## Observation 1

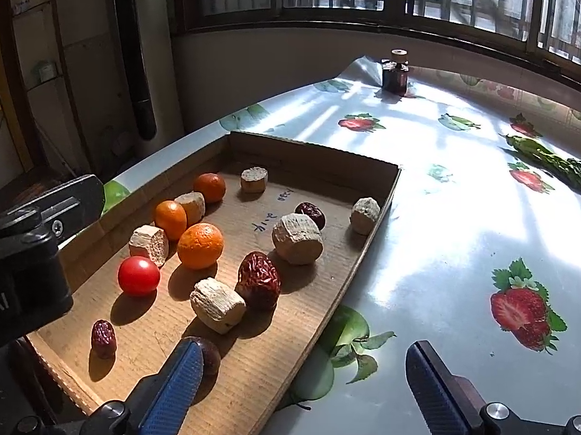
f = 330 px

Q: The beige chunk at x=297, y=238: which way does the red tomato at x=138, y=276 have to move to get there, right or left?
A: right
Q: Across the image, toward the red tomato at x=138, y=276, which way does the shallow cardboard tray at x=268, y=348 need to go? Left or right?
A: left
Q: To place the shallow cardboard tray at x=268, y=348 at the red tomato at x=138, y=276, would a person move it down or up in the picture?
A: up
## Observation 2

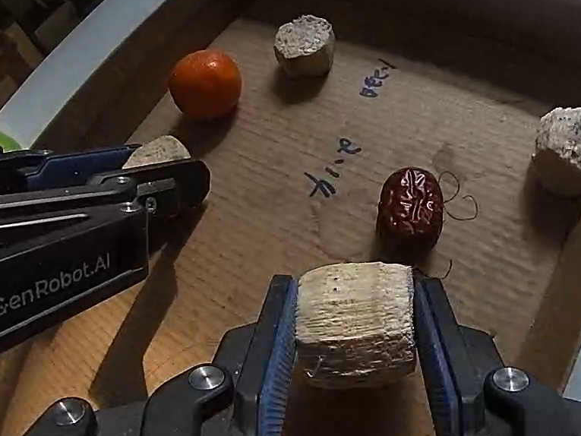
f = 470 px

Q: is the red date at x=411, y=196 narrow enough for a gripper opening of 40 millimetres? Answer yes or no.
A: yes
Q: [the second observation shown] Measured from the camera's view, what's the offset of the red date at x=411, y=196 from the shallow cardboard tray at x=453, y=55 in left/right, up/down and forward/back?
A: 26 millimetres to the left, then 58 millimetres down, then 48 millimetres back
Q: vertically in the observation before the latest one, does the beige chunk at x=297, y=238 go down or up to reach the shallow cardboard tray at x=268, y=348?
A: down
